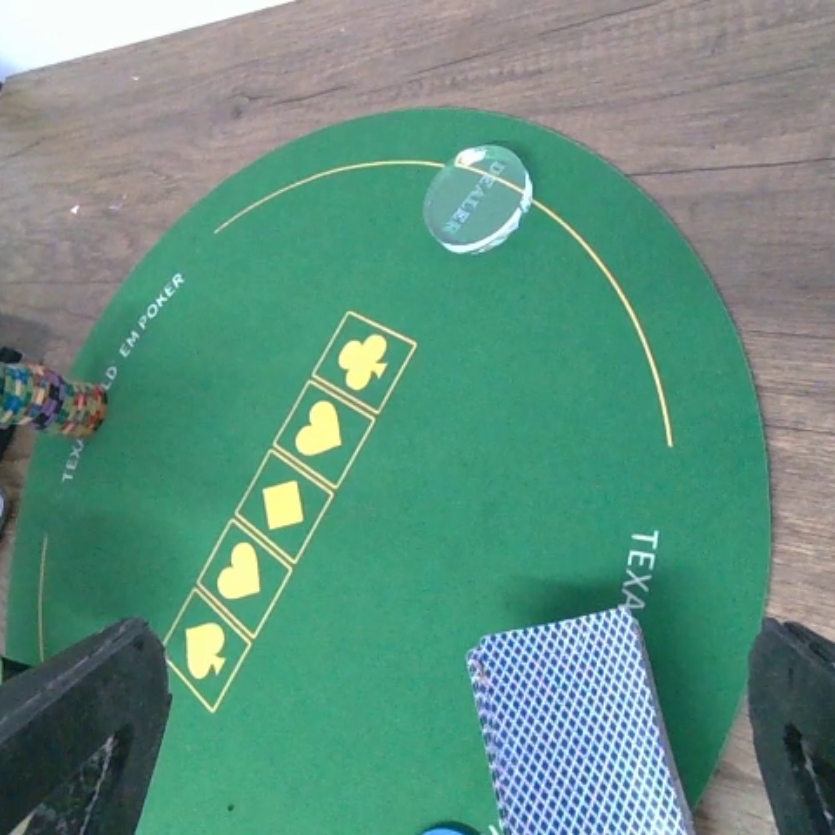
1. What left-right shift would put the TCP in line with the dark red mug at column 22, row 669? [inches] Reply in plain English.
I don't see the dark red mug anywhere in the frame.
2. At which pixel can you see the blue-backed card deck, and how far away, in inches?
column 581, row 722, 9.6in
